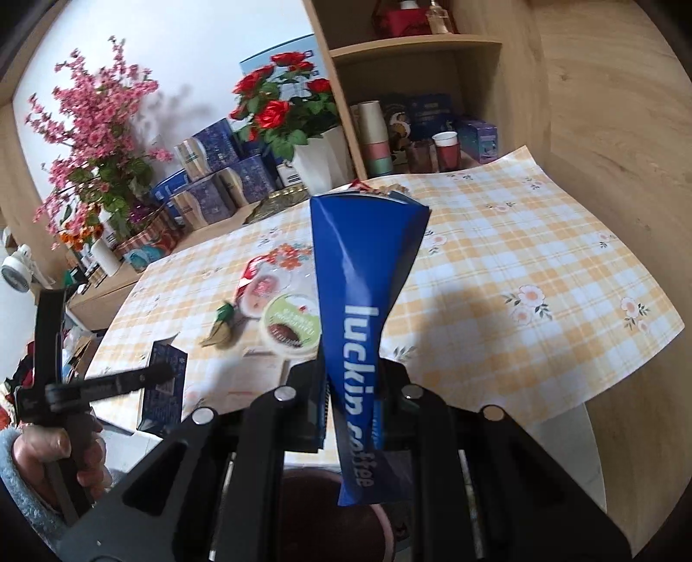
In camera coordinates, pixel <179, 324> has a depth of 43.3 cm.
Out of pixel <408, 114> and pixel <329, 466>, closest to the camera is pixel <329, 466>.
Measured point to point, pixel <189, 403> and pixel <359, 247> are 36.6 cm apart.
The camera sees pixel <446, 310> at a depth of 30.8 cm.
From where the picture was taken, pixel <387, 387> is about 7.9 cm away.
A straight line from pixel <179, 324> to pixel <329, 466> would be 38.9 cm long.
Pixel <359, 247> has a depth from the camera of 7.3 cm.
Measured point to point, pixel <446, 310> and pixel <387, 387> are 25.4 cm apart.
